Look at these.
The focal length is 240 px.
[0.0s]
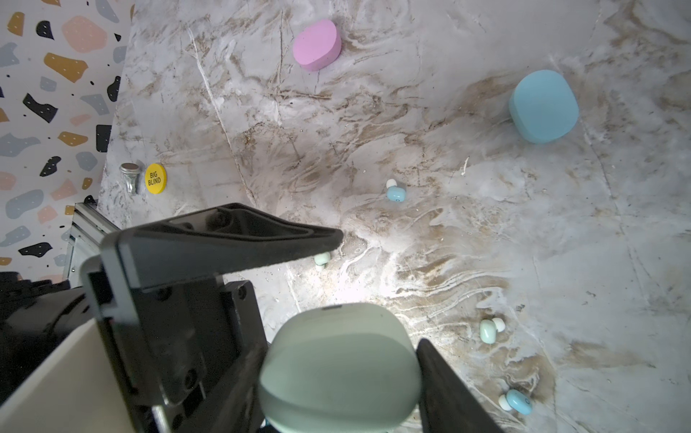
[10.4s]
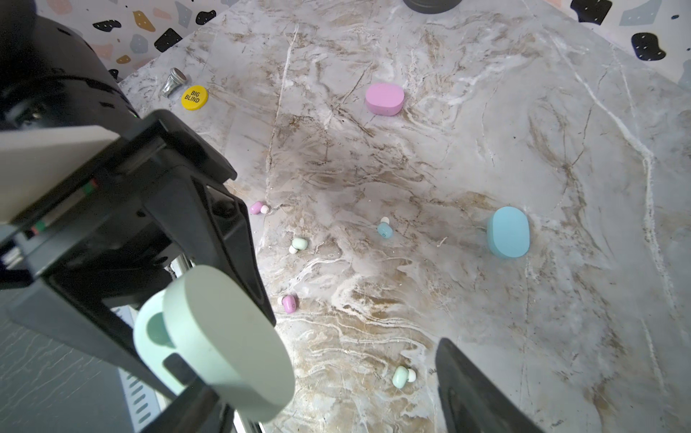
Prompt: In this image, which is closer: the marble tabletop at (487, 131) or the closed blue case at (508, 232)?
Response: closed blue case

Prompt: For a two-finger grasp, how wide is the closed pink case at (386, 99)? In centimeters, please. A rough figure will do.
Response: 6

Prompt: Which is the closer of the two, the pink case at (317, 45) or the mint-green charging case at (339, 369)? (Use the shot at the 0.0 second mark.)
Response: mint-green charging case

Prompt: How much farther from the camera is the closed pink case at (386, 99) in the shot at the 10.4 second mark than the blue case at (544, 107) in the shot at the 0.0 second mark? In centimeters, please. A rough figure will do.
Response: 15

